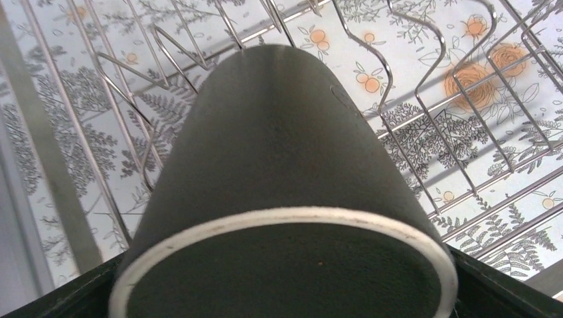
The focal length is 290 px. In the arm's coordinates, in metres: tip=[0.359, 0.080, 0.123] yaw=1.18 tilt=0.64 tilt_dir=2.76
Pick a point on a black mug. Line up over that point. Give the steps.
Black mug: at (288, 233)
Spot straight below the gripper: (288, 261)
Gap right in the picture ≈ 0.000 m
Gap up in the picture ≈ 0.012 m
Picture right, in the arm's axes = (cos(yaw), sin(yaw)) = (cos(1.18), sin(1.18)) = (0.381, 0.925)
Picture up, in the arm's axes = (-sin(yaw), cos(yaw)) = (-0.925, 0.381)
Move = gap right · picture right + gap up · picture up = 0.000 · (0.381, 0.925) + 0.012 · (-0.925, 0.381) = (-0.011, 0.005) m
New position = tip + move = (0.359, 0.080) + (-0.011, 0.005) = (0.348, 0.085) m
Length of the move = √((-0.011)² + 0.005²) = 0.012 m
Lined up before the move (within 0.02 m)? 0.012 < 0.02, so yes
